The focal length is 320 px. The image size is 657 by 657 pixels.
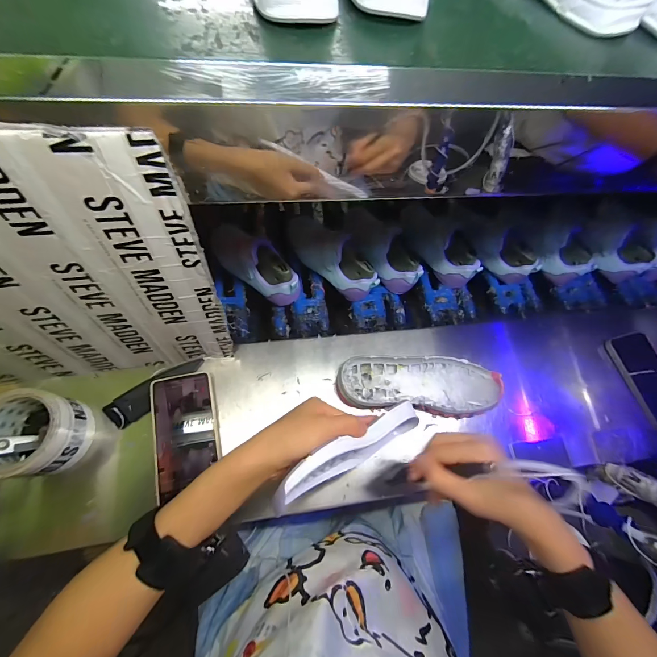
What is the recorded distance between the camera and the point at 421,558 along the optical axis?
1.632 ft

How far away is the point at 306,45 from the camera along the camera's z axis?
26.4 centimetres

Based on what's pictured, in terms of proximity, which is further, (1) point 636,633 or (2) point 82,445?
(2) point 82,445

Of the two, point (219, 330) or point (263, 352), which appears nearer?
point (219, 330)

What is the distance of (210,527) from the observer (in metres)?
0.28

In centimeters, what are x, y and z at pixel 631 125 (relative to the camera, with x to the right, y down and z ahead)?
(63.3, -42.4, 66.6)

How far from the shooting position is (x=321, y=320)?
0.57m

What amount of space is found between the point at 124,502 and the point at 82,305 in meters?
0.58

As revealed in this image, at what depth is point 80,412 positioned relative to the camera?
0.41m

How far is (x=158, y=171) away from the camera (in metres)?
0.23

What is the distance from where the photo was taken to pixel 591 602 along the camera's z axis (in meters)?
0.28

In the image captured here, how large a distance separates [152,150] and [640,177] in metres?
0.97

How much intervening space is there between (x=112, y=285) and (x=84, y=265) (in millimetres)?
31

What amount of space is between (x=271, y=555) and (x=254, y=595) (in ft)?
0.31

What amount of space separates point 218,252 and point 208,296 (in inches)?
9.05

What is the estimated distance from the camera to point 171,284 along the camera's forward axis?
1.080 feet

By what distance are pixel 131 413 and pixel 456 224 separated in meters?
0.60

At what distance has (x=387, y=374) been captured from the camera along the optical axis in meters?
0.48

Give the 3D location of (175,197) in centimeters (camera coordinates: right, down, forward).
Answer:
(-11.9, -10.2, 24.9)

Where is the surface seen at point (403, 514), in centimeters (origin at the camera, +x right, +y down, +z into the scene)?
(12.5, 30.8, 52.9)

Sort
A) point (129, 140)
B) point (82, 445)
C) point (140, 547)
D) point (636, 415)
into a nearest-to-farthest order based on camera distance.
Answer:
1. point (129, 140)
2. point (140, 547)
3. point (82, 445)
4. point (636, 415)

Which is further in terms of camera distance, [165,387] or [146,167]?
[165,387]

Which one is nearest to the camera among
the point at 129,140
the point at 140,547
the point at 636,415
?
the point at 129,140
